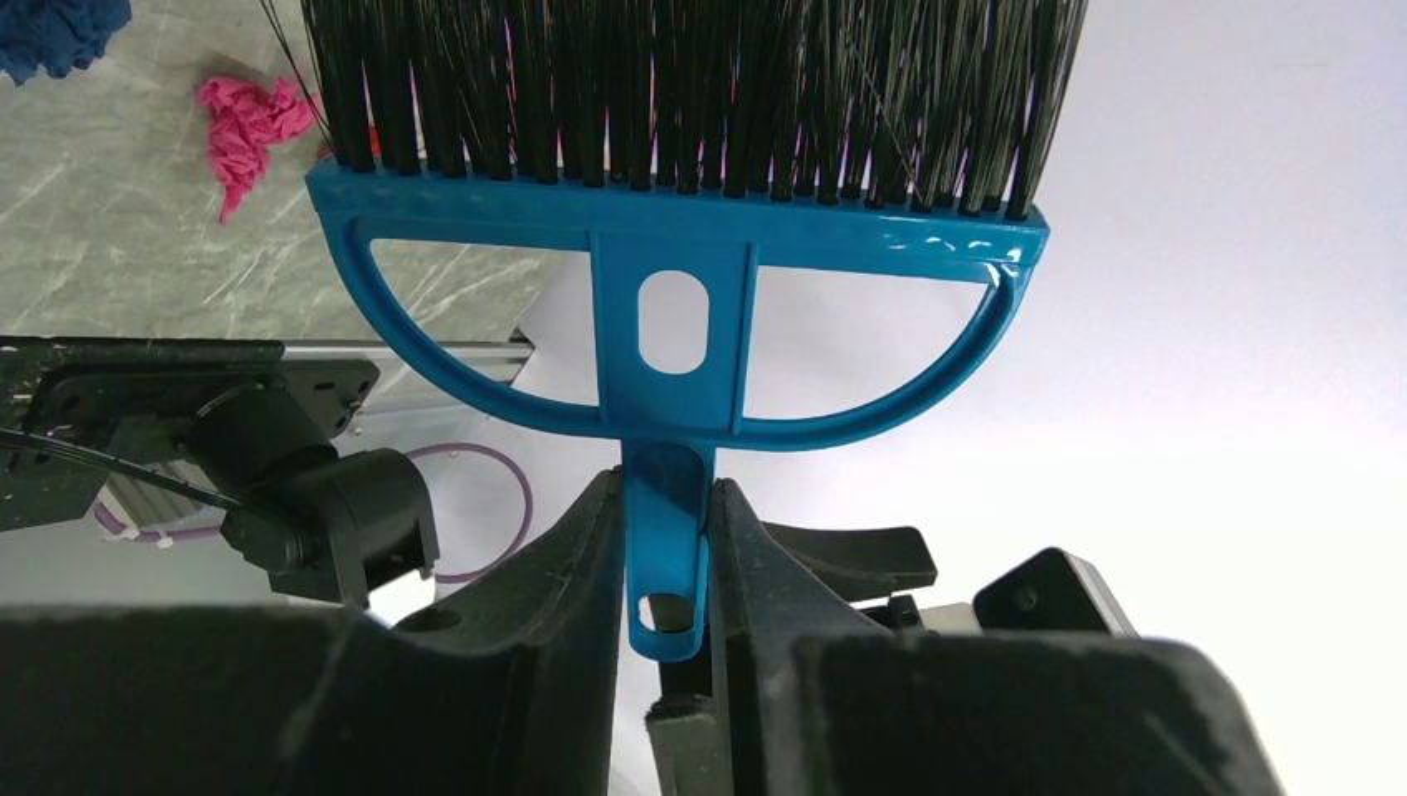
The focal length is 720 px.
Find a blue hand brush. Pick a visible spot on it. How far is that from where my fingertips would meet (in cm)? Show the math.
Where the fingertips would meet: at (672, 486), depth: about 14.9 cm
Blue hand brush: at (696, 136), depth: about 9.8 cm
Ahead = object depth - fingertip depth = 9.8 - 14.9 = -5.1 cm
Right of the fingertips: about 0.5 cm
Down from the fingertips: about -5.4 cm
Distance = sqrt(ahead^2 + right^2 + down^2) = sqrt((-5.1)^2 + 0.5^2 + (-5.4)^2) = 7.4 cm
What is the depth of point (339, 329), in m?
0.46
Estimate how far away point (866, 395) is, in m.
0.58
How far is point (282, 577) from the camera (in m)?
0.38
